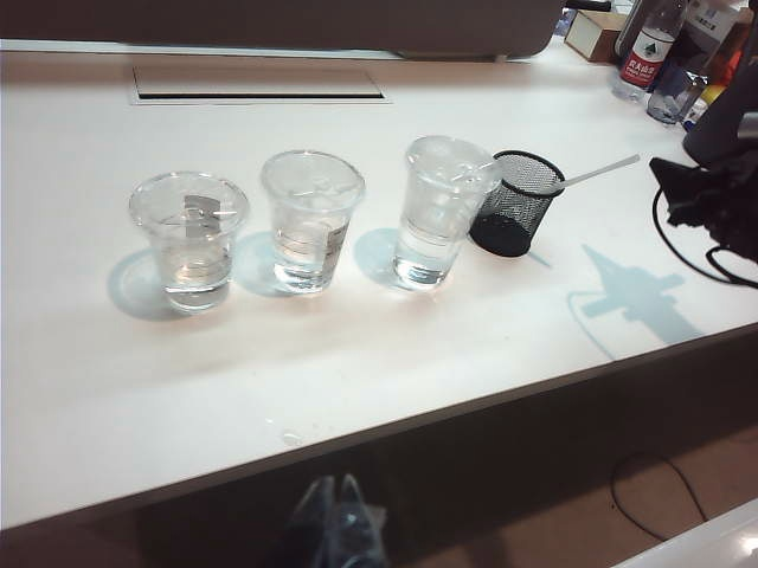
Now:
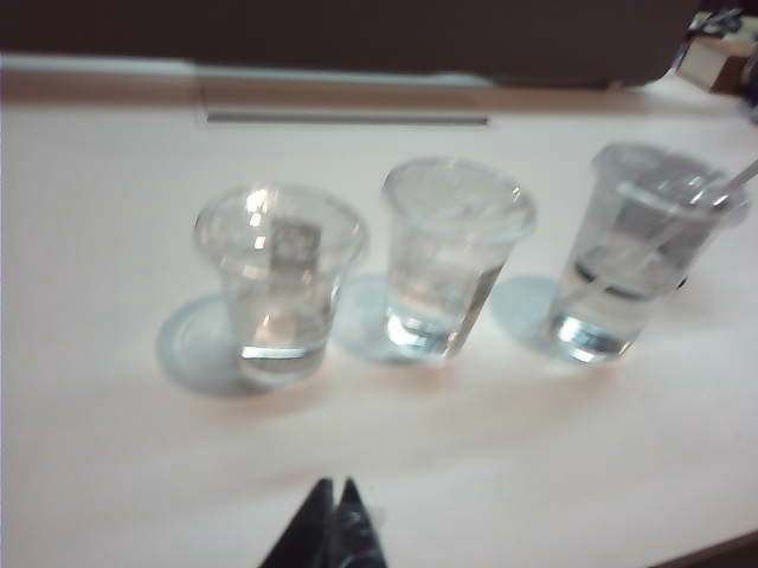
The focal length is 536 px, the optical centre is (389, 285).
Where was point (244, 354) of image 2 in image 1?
[169, 290]
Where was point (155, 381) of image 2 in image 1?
[108, 309]
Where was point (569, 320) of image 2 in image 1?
[406, 262]
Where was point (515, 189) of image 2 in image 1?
[355, 170]
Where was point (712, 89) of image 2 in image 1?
[590, 59]
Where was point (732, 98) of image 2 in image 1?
[607, 68]
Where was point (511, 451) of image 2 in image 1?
[354, 348]
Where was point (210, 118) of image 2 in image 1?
[141, 96]
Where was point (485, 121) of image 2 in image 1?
[381, 94]
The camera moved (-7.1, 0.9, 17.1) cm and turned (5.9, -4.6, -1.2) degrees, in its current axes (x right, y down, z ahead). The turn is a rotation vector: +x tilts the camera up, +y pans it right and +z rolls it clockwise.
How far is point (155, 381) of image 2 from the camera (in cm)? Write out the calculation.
Same point in image 1: (108, 309)
Lens distortion: small
With the camera's turn undone = (108, 309) rotated by (-5.9, 4.6, 1.2) degrees = (158, 358)
Parallax in y = 358 - 381 = -23 px
Pixels from centre = 358 - 285 = 73 px
Depth = (focal length · move down - pixels from centre · move ahead) / parallax = (536 · 0.9 - 73 · 17.1) / (-23) = (482.4 - 1248.3) / (-23) = -765.9 / (-23) = 33.3 cm
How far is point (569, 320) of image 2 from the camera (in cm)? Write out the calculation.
Same point in image 1: (406, 262)
Lens distortion: small
With the camera's turn undone = (406, 262) rotated by (-5.9, 4.6, 1.2) degrees = (449, 318)
Parallax in x = 449 - 569 = -120 px
Pixels from centre = 449 - 389 = 60 px
Depth = (focal length · move right - pixels from centre · move ahead) / parallax = (536 · (-7.1) - 60 · 17.1) / (-120) = (-3805.6 - 1026) / (-120) = -4831.6 / (-120) = 40.3 cm
